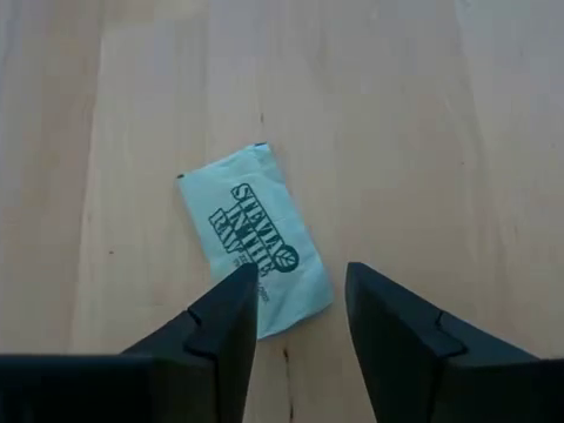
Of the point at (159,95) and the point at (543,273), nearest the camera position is the point at (543,273).
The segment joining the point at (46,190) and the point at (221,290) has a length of 112mm.
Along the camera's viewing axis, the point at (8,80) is 177mm out.
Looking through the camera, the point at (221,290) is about 85mm away.
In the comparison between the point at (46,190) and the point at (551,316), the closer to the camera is the point at (551,316).
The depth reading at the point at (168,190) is 143mm.
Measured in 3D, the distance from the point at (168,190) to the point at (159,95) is 44mm.
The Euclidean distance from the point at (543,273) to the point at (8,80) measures 232mm.
